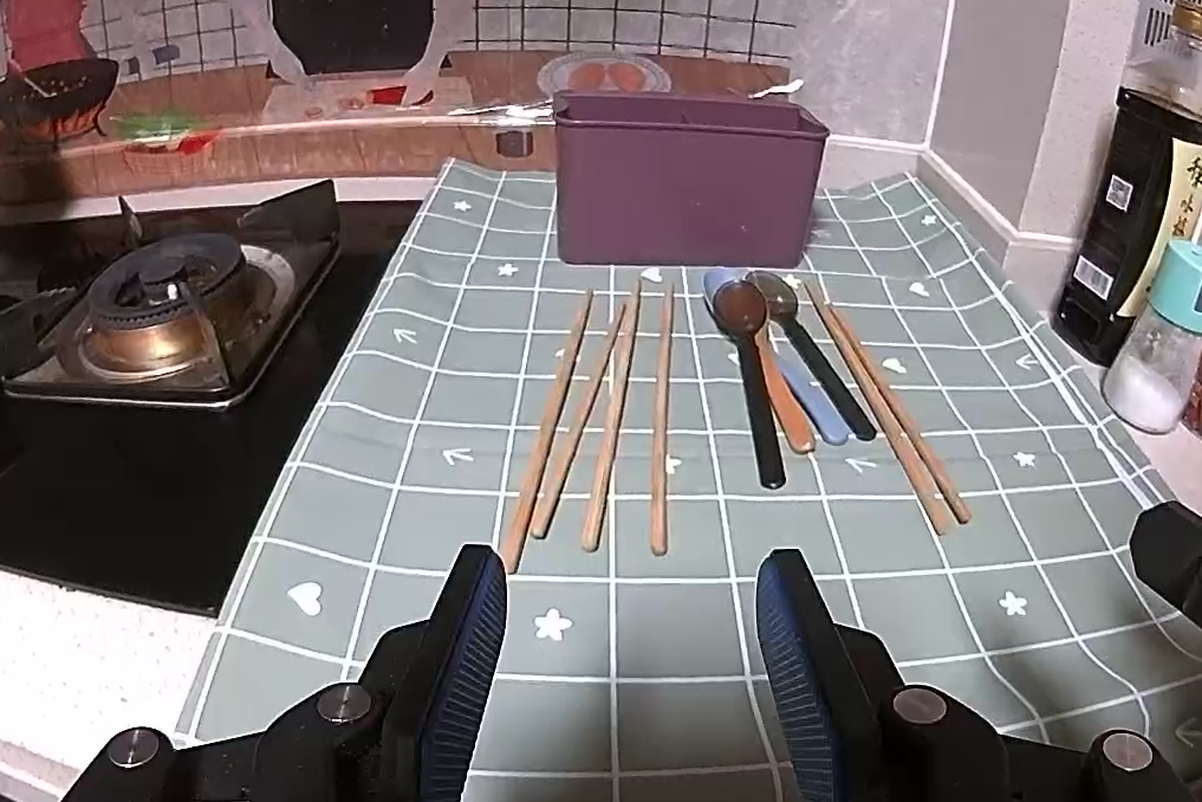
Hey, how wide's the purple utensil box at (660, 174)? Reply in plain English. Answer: I'd estimate 18.2 cm.
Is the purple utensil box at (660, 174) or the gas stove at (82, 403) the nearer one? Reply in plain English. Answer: The gas stove, by the look of it.
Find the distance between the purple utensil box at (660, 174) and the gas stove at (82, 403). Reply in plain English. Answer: I'd say 40.3 cm.
